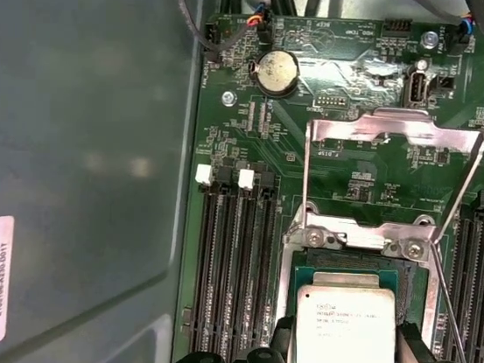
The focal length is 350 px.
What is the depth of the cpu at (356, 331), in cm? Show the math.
Real span ≈ 4.1 cm
Edges: (293, 329), (395, 333)
Span in the image = √((395 − 293)² + (333 − 329)²) = 102 px
Distance = focal length × real span / span in the image = 350 × 4.1 / 102 = 14.1 cm
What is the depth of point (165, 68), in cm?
14.7
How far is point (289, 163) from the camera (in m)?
0.173
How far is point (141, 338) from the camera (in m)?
0.154
